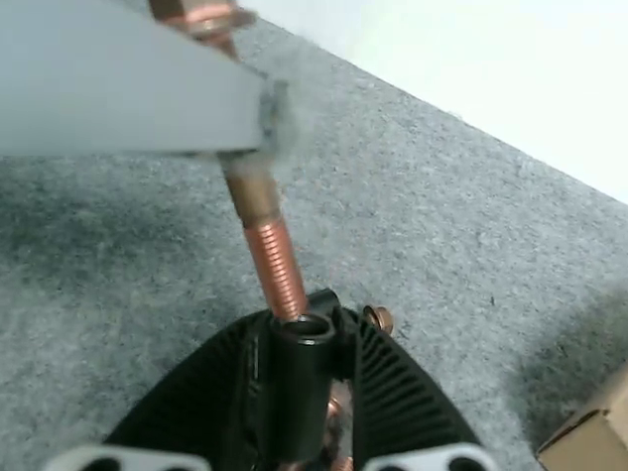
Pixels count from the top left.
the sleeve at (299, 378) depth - 111 millimetres
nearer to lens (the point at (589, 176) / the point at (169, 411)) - The point at (169, 411)
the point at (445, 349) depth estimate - 242 millimetres
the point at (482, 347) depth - 248 millimetres
